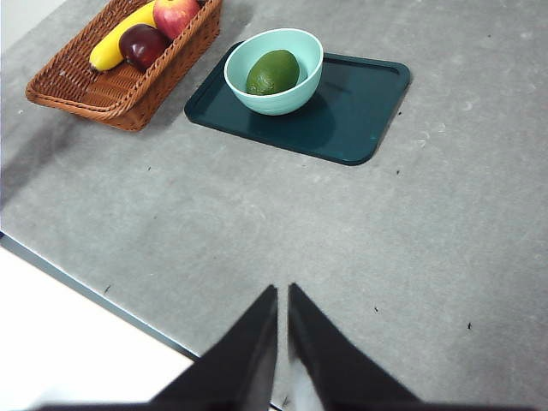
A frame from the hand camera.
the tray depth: 466 mm
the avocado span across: 59 mm
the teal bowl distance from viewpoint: 423 mm
